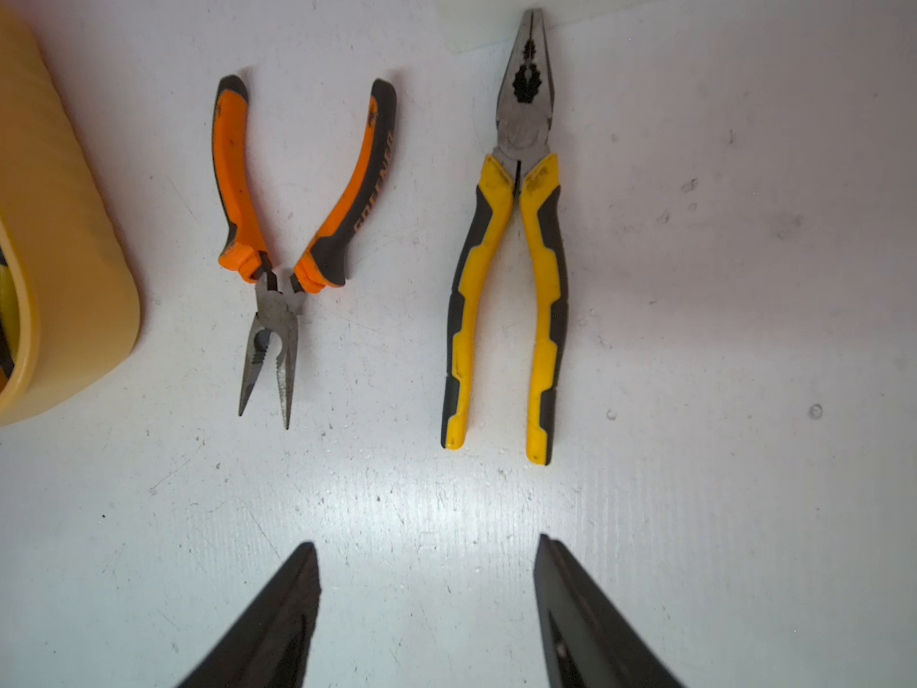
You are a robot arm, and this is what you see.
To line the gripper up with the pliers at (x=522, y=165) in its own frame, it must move 7.8 cm up.
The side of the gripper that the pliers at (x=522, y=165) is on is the right.
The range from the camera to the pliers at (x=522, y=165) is 16.6 cm.
